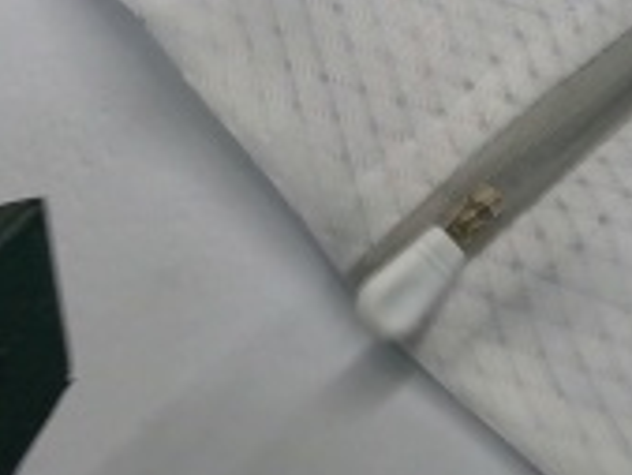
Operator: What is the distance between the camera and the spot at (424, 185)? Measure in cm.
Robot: 15.5 cm.
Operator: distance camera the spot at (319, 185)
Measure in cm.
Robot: 15.3 cm.
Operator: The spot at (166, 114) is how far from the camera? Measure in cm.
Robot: 16.0 cm.
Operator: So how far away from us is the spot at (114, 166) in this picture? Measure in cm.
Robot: 15.4 cm.
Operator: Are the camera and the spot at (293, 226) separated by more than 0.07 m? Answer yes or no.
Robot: Yes.
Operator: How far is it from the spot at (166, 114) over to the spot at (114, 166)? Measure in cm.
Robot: 1.5 cm.
